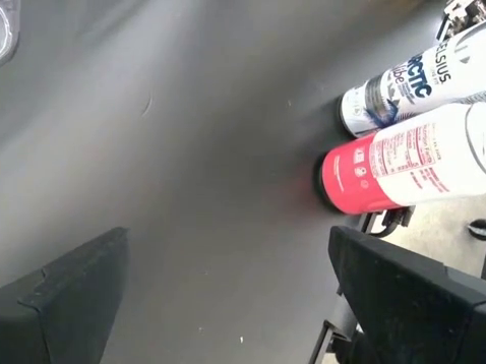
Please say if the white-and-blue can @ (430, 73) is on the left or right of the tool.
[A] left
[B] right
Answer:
B
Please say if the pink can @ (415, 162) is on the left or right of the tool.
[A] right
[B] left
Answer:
A
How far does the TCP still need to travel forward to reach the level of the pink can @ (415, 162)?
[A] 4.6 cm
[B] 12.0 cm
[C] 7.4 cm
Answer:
B
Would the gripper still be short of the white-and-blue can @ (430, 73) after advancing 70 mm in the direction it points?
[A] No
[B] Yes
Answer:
B
